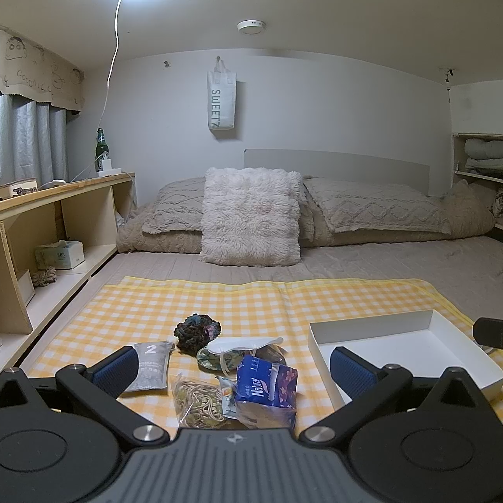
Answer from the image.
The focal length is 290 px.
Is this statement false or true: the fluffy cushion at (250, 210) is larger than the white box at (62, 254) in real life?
true
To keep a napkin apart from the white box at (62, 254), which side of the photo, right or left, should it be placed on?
right
